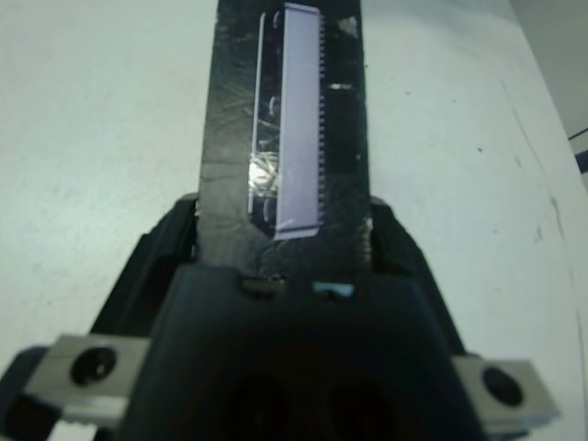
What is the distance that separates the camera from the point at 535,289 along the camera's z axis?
0.462ft

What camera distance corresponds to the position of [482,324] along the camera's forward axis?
12.6 centimetres

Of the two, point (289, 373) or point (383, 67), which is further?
point (383, 67)

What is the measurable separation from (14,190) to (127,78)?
0.222ft

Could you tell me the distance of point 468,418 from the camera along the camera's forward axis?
1.51 inches

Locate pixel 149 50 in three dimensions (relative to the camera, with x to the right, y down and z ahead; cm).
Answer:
(-6.4, -8.5, 13.5)

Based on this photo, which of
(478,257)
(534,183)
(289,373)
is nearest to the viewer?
(289,373)

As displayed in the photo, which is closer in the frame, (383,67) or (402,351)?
(402,351)

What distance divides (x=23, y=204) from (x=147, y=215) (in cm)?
4.3

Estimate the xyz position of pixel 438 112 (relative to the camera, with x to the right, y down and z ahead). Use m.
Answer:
(0.101, -0.069, 0.170)

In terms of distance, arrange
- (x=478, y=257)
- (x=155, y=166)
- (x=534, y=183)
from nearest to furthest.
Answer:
1. (x=155, y=166)
2. (x=478, y=257)
3. (x=534, y=183)

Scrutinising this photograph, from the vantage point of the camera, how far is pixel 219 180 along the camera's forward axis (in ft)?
0.301

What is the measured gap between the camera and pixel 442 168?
0.505 feet

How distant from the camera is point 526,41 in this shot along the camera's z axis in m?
0.234

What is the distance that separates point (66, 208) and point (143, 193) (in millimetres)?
27

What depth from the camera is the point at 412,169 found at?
0.149 meters

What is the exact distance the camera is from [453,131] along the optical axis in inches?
6.57

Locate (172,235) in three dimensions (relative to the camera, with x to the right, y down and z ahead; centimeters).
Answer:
(-3.2, 0.4, 8.2)

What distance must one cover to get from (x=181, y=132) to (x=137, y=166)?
0.083 feet

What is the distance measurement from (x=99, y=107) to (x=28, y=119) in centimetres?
2.7

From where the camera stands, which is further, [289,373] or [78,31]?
[78,31]

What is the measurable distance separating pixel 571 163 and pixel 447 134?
10.9cm

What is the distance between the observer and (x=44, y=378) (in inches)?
1.78
